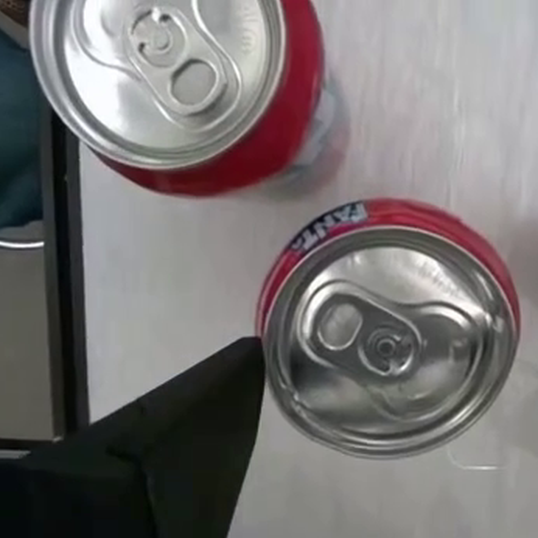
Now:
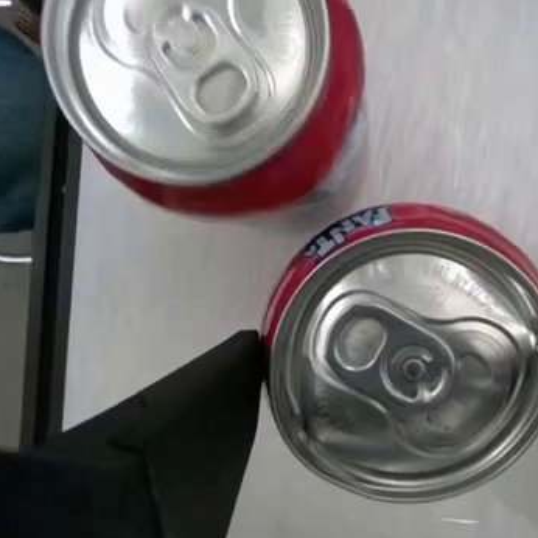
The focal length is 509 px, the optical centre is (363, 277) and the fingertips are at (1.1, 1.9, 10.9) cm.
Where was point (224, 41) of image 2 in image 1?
[192, 38]
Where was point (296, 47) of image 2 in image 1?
[257, 39]
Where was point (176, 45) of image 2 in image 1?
[150, 45]
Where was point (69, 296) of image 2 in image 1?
[81, 277]
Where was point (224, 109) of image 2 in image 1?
[198, 100]
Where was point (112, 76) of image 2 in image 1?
[98, 80]
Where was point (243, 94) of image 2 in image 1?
[213, 85]
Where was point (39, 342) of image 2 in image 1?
[62, 322]
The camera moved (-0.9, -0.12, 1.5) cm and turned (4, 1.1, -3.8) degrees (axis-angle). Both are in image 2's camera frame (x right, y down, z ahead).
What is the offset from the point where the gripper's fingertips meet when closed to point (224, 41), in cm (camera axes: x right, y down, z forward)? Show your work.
In image 1: (192, 38)
Lens distortion: small
Corrected for the turn = (192, 38) rotated by (-4, -1.1, 3.8) degrees = (201, 68)
Disparity in y = 68 − 41 = 27 px
Pixels from centre = 68 − 277 = -209 px
Depth = (focal length × move down − pixels from centre × move ahead) ÷ disparity = (509 × (-0.12) − (-209) × 1.5) ÷ 27 = (-61.08 − (-313.5)) ÷ 27 = 252.42 ÷ 27 = 9.3 cm
Right of the camera = (x − centre x) × depth ÷ focal length = (224 − 363) × 9.3 ÷ 509 = -2.5 cm
Down from the camera = (y − centre y) × depth ÷ focal length = (41 − 277) × 9.3 ÷ 509 = -4.3 cm
From the fingertips = (right, down, depth) − fingertips = (-2.5, -4.3, 9.3) − (1.1, 1.9, 10.9) = (-3.6, -6.2, -1.6) cm
Between the fingers? no
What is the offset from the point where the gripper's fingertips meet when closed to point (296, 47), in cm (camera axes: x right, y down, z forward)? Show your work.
In image 1: (257, 39)
Lens distortion: small
Corrected for the turn = (257, 39) rotated by (-4, -1.1, 3.8) degrees = (265, 74)
Disparity in x = 265 − 296 = -31 px
Pixels from centre = 265 − 363 = -98 px
Depth = (focal length × move right − pixels from centre × move ahead) ÷ disparity = (509 × (-0.9) − (-98) × 1.5) ÷ (-31) = (-458.1 − (-147)) ÷ (-31) = -311.1 ÷ (-31) = 10.0 cm
Right of the camera = (x − centre x) × depth ÷ focal length = (296 − 363) × 10.0 ÷ 509 = -1.3 cm
Down from the camera = (y − centre y) × depth ÷ focal length = (47 − 277) × 10.0 ÷ 509 = -4.5 cm
From the fingertips = (right, down, depth) − fingertips = (-1.3, -4.5, 10.0) − (1.1, 1.9, 10.9) = (-2.4, -6.4, -0.9) cm
Between the fingers? no
